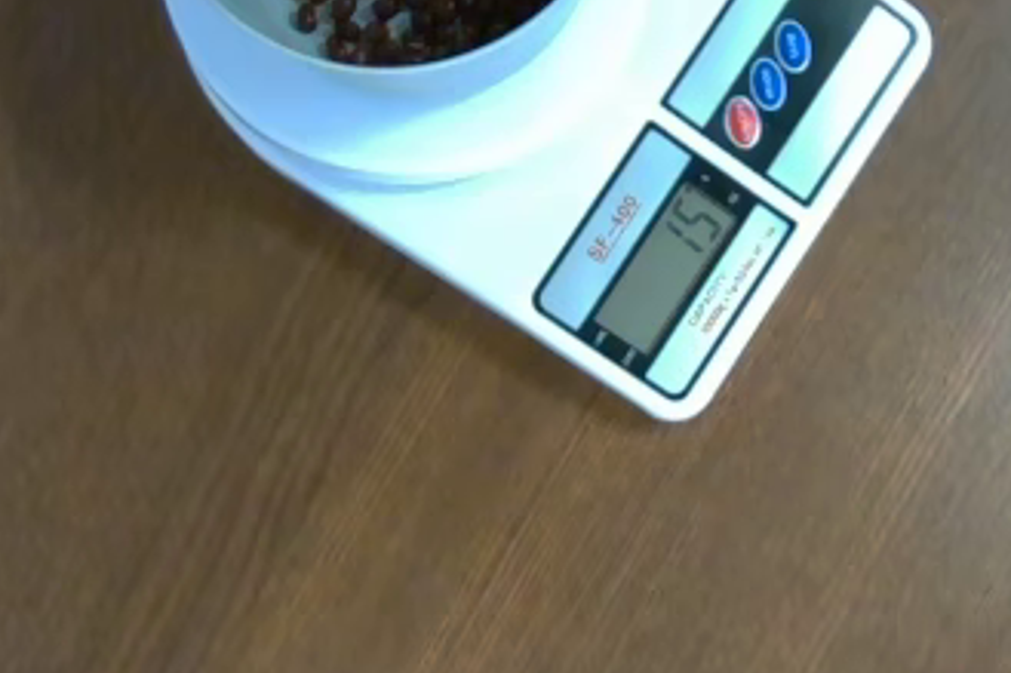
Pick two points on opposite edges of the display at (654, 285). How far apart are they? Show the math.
Actual span ≈ 5.2 cm
Endpoints: (621, 337), (711, 197)
Span in pixels = sqrt((711 - 621)^2 + (337 - 197)^2) = 166 px
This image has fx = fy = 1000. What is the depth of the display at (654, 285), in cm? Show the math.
Distance = focal length * actual span / span in pixels = 1000 * 5.2 / 166 = 31.3 cm
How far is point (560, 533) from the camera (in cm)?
32.1
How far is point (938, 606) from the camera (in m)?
0.323
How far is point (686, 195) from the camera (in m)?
0.307
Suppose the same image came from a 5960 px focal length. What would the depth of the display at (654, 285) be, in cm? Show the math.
Distance = focal length * actual span / span in pixels = 5960 * 5.2 / 166 = 186.7 cm
